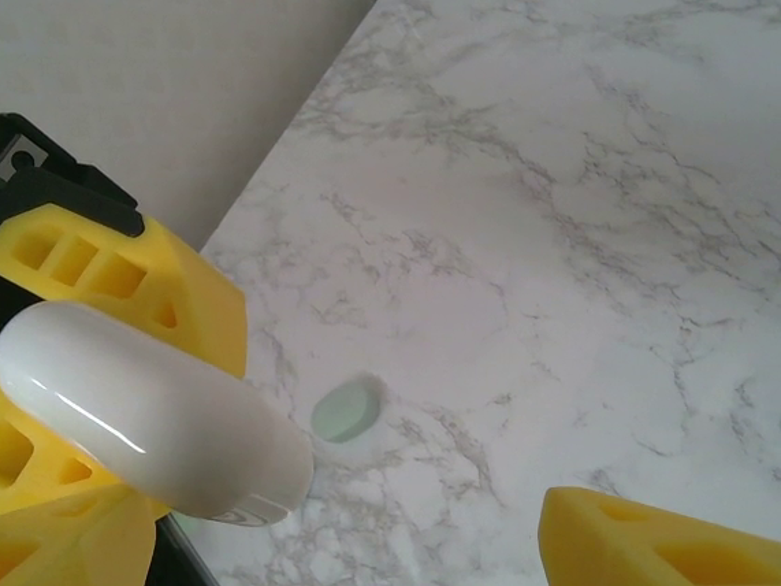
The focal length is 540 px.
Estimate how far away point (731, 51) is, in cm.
43.7
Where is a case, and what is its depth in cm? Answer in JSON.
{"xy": [152, 415], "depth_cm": 8.1}
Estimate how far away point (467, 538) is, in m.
0.39
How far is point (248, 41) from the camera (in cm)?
72.7
